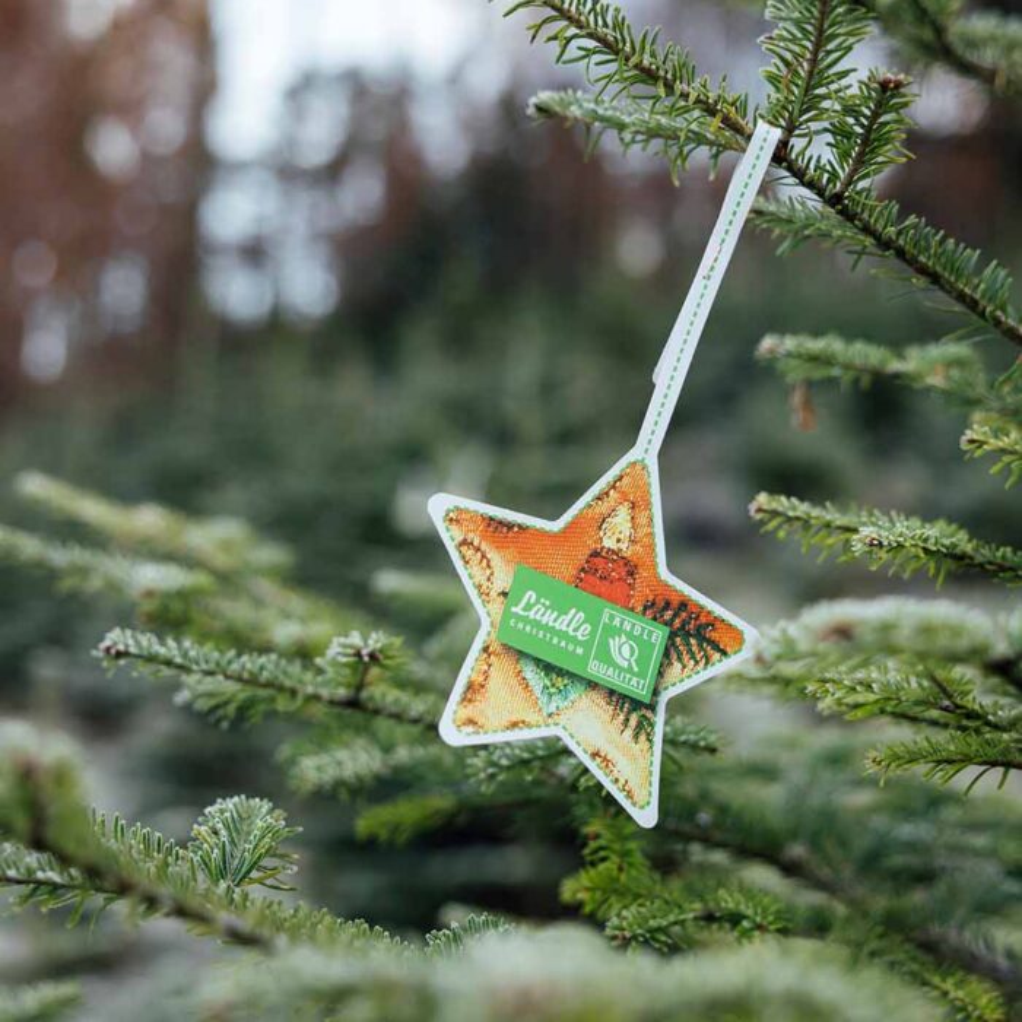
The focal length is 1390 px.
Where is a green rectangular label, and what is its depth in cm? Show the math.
Position in the image: (583, 634)
Edge pixels: (508, 599), (659, 669)
Apparent size = √((659 - 508)² + (669 - 599)²) = 166 px
True size ≈ 4.2 cm
Depth = focal length × true size / apparent size = 1390 × 4.2 / 166 = 35.2 cm
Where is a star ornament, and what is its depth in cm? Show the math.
Position in the image: (605, 573)
Edge pixels: (552, 736), (762, 123)
Apparent size = √((762 - 552)² + (736 - 123)²) = 648 px
True size ≈ 16.5 cm
Depth = focal length × true size / apparent size = 1390 × 16.5 / 648 = 35.4 cm
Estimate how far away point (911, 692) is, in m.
0.323
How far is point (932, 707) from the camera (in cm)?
32.3
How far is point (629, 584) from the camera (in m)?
0.359
